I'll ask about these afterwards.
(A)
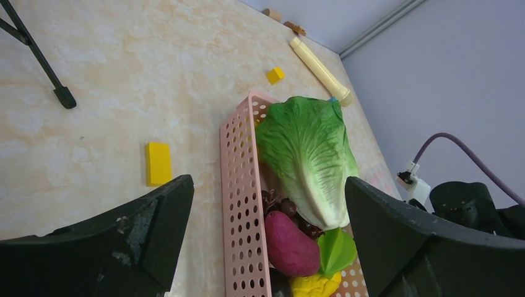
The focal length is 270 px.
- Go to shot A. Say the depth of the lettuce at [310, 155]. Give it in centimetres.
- About 32.6 cm
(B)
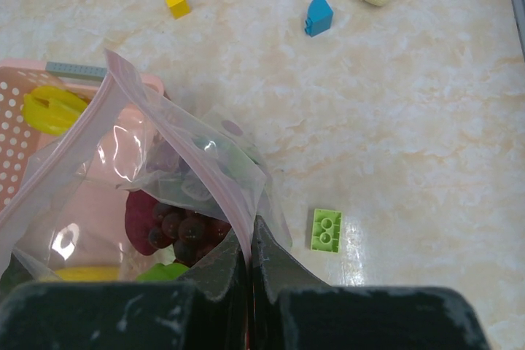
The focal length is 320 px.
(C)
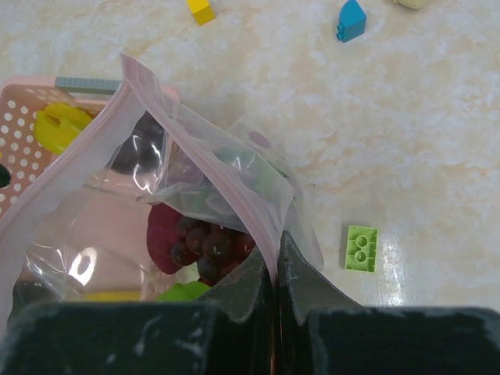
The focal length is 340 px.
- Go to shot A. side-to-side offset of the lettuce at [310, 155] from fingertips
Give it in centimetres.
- 5.3 cm to the right
